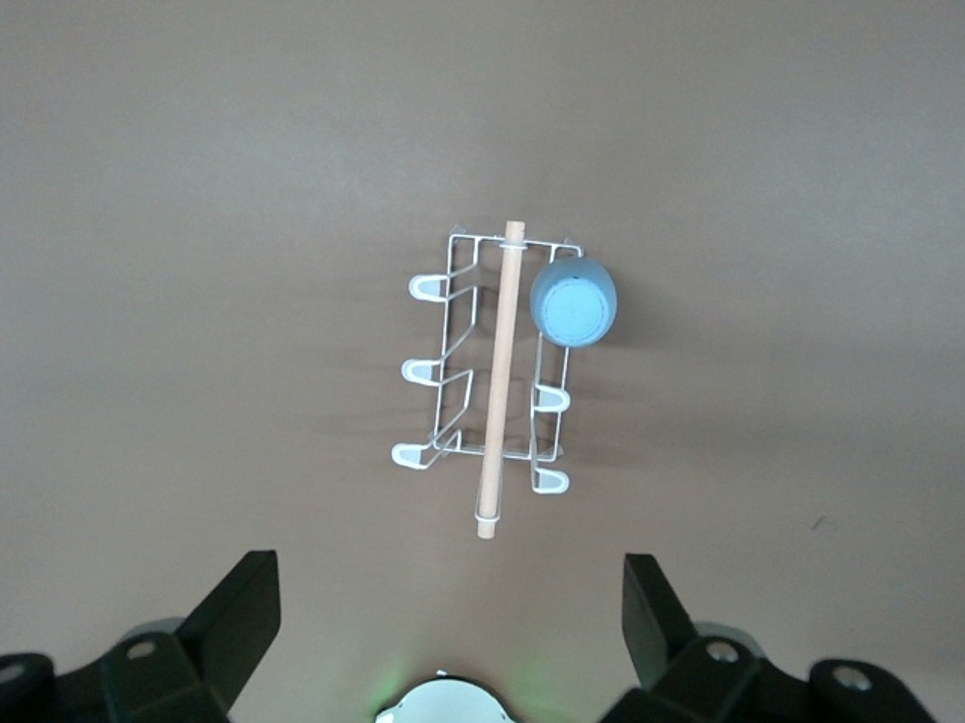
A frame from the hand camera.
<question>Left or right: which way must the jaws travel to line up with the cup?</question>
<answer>right</answer>
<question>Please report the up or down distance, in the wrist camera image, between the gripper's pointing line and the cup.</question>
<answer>up by 0.087 meters</answer>
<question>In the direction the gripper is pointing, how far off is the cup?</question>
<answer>0.286 meters</answer>
